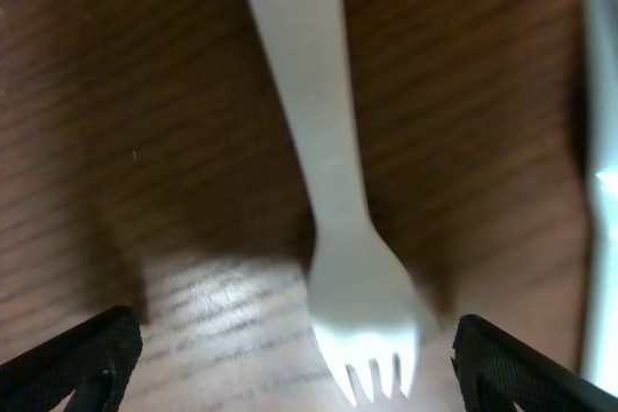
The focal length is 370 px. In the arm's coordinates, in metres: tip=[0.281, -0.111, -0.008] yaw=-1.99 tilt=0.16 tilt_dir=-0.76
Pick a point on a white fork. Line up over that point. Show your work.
White fork: at (349, 275)
Going straight down, the gripper lands at: (292, 327)
Error right in the picture ≈ 0.014 m
Error up in the picture ≈ 0.017 m
Picture right, in the arm's axes = (cos(yaw), sin(yaw)) = (cos(-1.99), sin(-1.99)) = (-0.407, -0.913)
Picture up, in the arm's axes = (-sin(yaw), cos(yaw)) = (0.913, -0.407)
Move = error right × picture right + error up × picture up = 0.014 × (-0.407, -0.913) + 0.017 × (0.913, -0.407) = (0.010, -0.020) m
New position = tip + move = (0.281, -0.111) + (0.010, -0.020) = (0.291, -0.131) m
Distance to move = √(0.010² + (-0.020)²) = 0.022 m
Lined up to begin with (within 0.02 m)? 0.022 ≥ 0.02, so no
